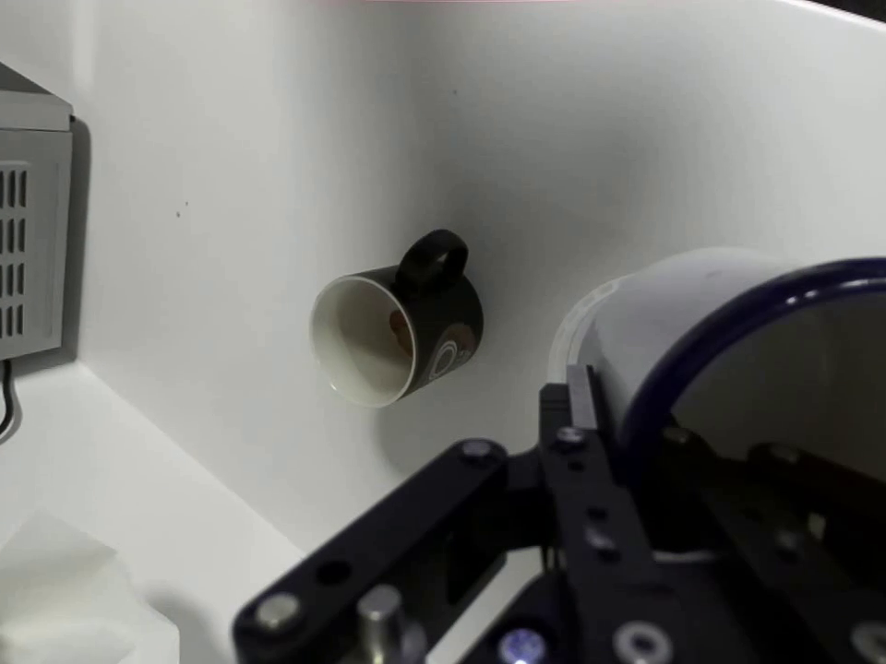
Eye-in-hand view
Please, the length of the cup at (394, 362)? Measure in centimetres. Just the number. 12.0
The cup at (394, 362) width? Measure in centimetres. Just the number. 8.2
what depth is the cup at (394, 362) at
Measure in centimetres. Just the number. 48.4
